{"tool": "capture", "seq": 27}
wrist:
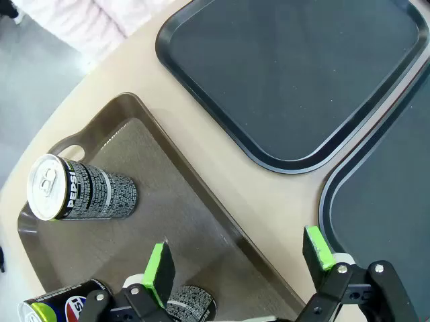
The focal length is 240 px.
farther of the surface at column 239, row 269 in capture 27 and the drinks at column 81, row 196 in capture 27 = the surface at column 239, row 269 in capture 27
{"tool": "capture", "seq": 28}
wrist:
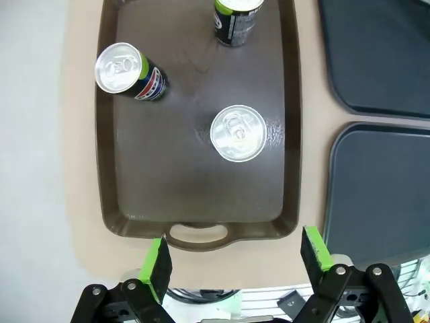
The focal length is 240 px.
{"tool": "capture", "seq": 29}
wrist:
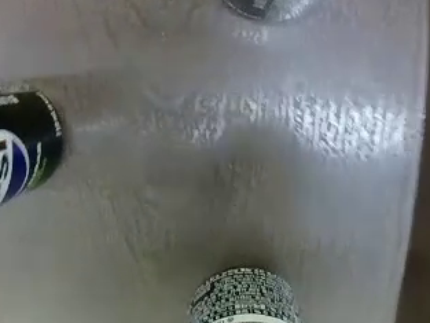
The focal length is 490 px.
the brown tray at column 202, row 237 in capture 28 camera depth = 0.352 m
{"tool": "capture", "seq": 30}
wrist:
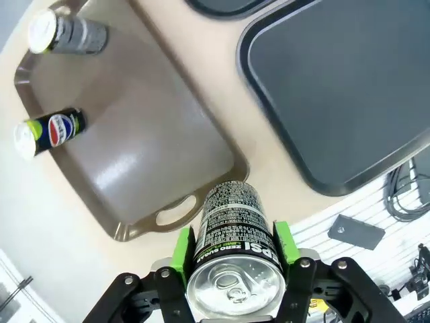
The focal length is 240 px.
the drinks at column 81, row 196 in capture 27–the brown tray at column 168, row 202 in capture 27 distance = 0.103 m
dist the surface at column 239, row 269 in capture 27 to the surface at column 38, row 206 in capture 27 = 0.195 m
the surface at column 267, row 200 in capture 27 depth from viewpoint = 0.239 m
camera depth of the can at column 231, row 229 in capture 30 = 0.121 m
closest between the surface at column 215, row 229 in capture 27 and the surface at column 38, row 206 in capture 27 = the surface at column 38, row 206 in capture 27
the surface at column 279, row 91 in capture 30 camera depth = 0.291 m
